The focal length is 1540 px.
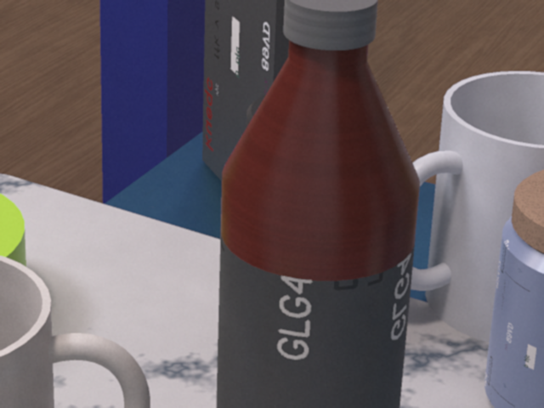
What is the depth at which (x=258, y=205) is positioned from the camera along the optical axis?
0.50 meters

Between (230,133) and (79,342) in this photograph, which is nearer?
(79,342)

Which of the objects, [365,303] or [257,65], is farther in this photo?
[257,65]

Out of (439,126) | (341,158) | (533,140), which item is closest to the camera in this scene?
(341,158)

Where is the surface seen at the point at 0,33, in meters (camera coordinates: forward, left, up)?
(2.790, 0.492, 0.309)

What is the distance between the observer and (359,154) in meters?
0.50

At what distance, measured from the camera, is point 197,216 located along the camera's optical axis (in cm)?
82.5

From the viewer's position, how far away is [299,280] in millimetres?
506

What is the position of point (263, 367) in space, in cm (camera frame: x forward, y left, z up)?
(52.6, 0.3, -5.6)

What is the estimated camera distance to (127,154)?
183.4cm

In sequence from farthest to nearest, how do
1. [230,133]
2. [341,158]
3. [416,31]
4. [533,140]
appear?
[416,31], [230,133], [533,140], [341,158]

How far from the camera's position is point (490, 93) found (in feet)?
2.44

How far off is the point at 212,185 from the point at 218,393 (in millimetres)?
310

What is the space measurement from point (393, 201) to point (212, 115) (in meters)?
0.36

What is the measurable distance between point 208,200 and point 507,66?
1.97 m

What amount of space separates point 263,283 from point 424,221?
32.9 centimetres

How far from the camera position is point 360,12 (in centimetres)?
48.6

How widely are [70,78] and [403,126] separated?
0.58 meters

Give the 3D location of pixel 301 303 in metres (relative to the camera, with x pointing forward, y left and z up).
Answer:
(0.510, -0.010, -0.033)

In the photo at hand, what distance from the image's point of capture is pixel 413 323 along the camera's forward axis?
730mm

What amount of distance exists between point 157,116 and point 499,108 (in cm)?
107.2

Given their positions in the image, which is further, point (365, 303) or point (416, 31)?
point (416, 31)

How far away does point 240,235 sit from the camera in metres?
0.51
